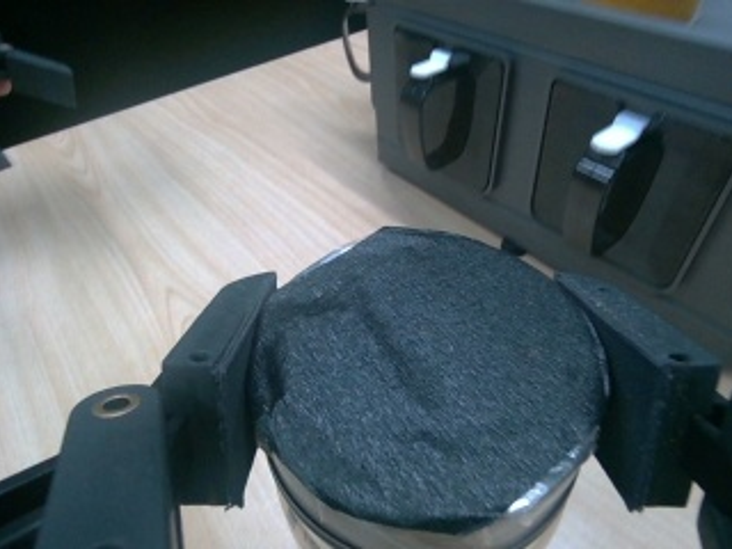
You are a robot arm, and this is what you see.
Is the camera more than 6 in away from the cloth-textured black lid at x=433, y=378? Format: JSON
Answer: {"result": false}
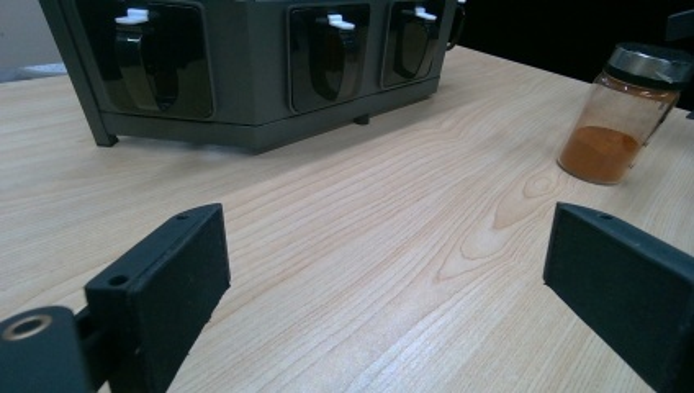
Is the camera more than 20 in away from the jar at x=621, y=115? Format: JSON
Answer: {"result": false}
